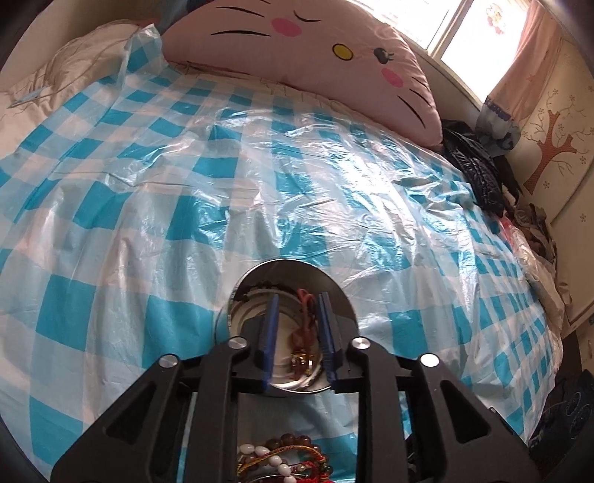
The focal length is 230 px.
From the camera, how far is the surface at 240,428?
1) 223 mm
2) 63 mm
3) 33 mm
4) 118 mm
4) 118 mm

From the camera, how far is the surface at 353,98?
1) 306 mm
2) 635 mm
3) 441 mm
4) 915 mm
2) 635 mm

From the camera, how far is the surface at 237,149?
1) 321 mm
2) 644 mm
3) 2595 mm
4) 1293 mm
1) 321 mm

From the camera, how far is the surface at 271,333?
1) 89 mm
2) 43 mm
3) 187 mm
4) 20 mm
1) 89 mm

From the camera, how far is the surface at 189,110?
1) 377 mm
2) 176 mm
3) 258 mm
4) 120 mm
1) 377 mm

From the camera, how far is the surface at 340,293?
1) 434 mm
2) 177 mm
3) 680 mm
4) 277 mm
2) 177 mm

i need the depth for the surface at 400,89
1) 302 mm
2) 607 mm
2) 607 mm

